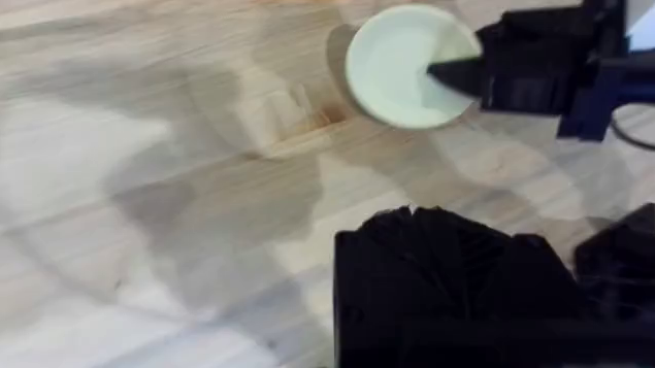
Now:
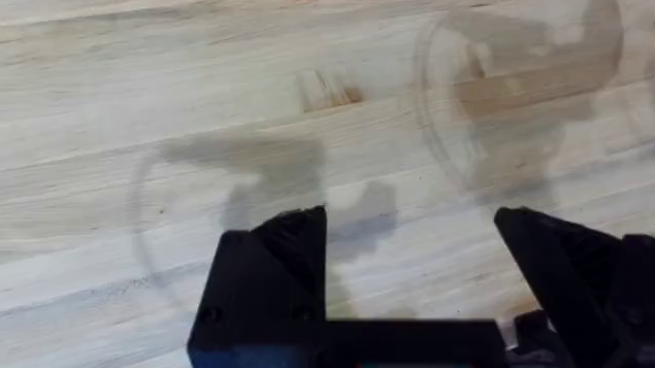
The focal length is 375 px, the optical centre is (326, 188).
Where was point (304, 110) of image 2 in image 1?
[280, 138]
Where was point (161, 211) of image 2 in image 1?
[118, 284]
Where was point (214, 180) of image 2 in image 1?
[180, 239]
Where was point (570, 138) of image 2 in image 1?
[543, 132]
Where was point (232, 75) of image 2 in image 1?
[186, 105]
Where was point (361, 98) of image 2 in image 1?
[343, 116]
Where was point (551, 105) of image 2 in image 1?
hidden
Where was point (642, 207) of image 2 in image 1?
[598, 189]
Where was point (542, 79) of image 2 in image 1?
hidden
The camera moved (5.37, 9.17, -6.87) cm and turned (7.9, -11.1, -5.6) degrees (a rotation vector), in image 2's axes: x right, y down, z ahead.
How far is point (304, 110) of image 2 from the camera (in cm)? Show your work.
Match in image 1: (280, 138)
Lens distortion: small
Without the rotation = (280, 138) rotated by (-7.9, 11.1, 5.6) degrees = (356, 190)
Parallax in y = 190 - 110 = 80 px
Pixels from centre = 190 - 188 = 2 px
Depth = (focal length * move down - pixels from centre * move ahead) / parallax = (375 * 9.17 - 2 * (-6.87)) / 80 = (3438.75 - (-13.74)) / 80 = 3452.49 / 80 = 43.2 cm
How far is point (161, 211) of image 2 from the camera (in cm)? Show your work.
Match in image 1: (118, 284)
Lens distortion: small
Without the rotation = (118, 284) rotated by (-7.9, 11.1, 5.6) degrees = (188, 314)
Parallax in y = 314 - 211 = 103 px
Pixels from centre = 314 - 188 = 126 px
Depth = (focal length * move down - pixels from centre * move ahead) / parallax = (375 * 9.17 - 126 * (-6.87)) / 103 = (3438.75 - (-865.62)) / 103 = 4304.37 / 103 = 41.8 cm
